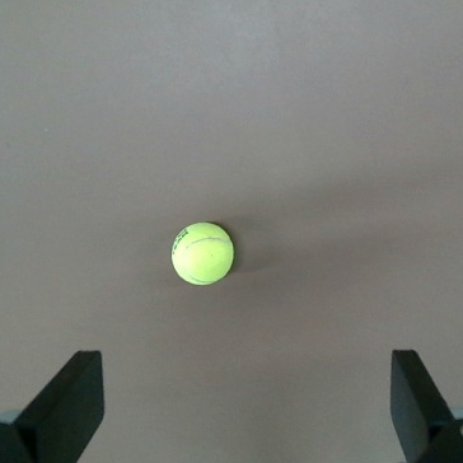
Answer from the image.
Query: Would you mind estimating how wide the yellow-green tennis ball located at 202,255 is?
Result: 0.067 m
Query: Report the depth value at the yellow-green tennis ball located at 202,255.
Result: Close to 0.505 m.
